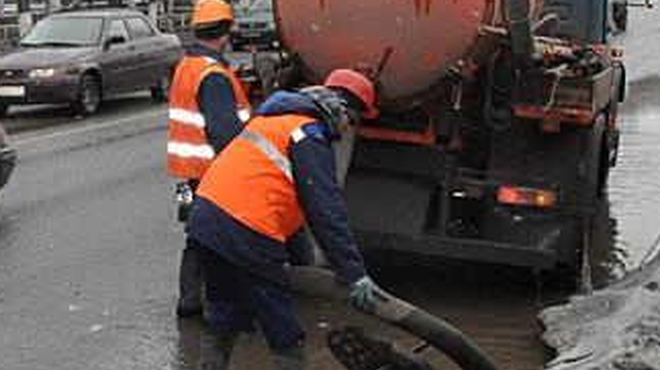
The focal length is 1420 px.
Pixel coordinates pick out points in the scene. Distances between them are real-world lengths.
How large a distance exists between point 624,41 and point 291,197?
34643 millimetres

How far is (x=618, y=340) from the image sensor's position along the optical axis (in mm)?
7125

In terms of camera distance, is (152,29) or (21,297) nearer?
(21,297)

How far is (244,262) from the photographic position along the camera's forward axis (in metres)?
6.23

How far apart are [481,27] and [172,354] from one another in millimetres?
2624

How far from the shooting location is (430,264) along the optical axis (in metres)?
10.2

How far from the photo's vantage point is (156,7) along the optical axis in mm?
52236

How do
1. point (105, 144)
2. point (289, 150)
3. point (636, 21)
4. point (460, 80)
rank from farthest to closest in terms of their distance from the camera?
1. point (636, 21)
2. point (105, 144)
3. point (460, 80)
4. point (289, 150)

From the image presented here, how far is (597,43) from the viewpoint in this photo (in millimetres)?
11205

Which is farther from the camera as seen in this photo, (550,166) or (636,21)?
(636,21)

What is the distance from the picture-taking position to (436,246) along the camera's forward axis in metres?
8.73

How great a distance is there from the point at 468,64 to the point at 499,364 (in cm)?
189

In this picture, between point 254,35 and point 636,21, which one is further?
point 636,21

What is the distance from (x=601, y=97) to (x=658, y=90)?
52.2 feet

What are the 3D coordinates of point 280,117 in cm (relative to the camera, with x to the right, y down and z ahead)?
(-22, -30, 629)

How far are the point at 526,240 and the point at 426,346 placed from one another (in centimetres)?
150

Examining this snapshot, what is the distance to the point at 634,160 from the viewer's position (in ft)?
51.5

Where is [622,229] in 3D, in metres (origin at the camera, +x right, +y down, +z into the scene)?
(2.37, 0.37, 11.55)

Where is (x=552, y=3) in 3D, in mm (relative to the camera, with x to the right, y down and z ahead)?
(1721, -1404, 11061)

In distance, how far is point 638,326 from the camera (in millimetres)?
7408

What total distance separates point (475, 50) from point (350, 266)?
102 inches

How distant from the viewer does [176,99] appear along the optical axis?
812 centimetres

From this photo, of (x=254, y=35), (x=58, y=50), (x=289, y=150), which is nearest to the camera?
(x=289, y=150)
